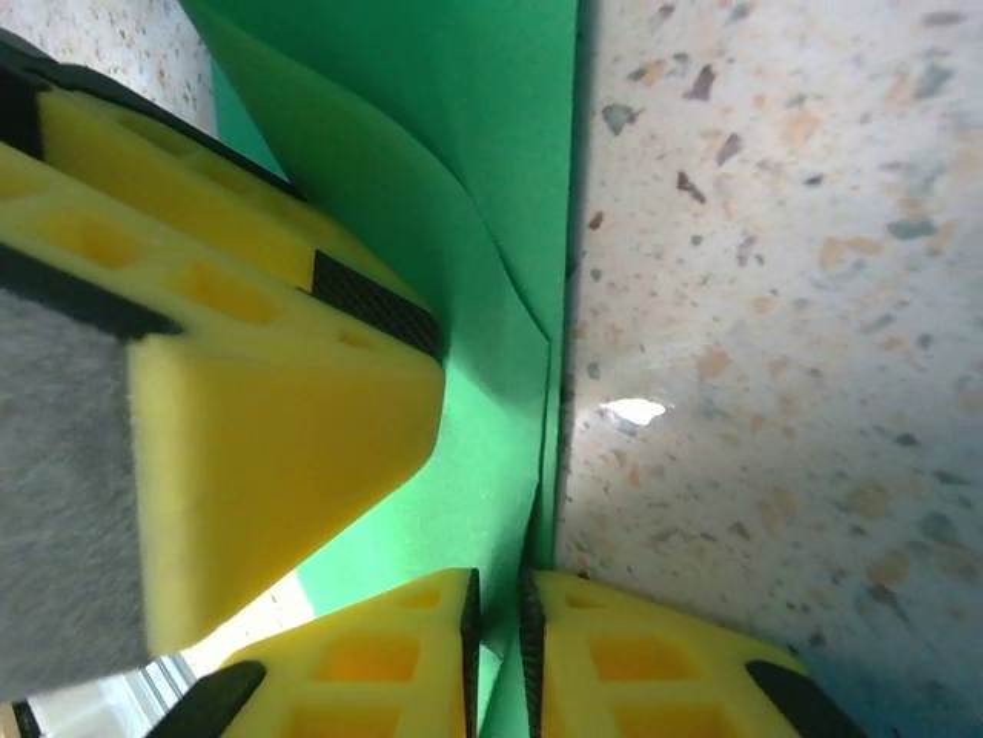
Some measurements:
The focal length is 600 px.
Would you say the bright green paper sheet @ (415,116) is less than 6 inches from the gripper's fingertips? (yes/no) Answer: Yes.
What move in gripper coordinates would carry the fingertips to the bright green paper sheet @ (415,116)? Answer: 0.5 inches to the left, then 2.7 inches up, then 1.1 inches forward.
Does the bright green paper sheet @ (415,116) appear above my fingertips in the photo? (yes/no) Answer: Yes.
